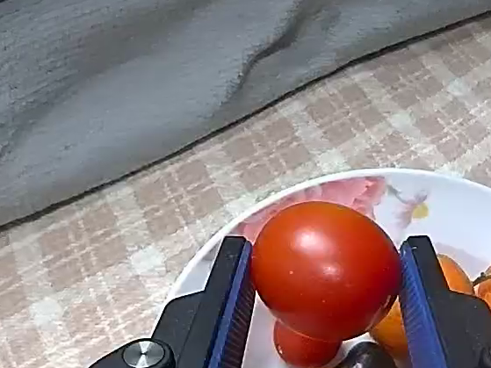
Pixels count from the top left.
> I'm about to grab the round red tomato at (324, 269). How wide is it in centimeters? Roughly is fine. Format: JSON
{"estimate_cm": 3}
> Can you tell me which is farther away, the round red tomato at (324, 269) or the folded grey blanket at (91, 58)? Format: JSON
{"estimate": "folded grey blanket"}
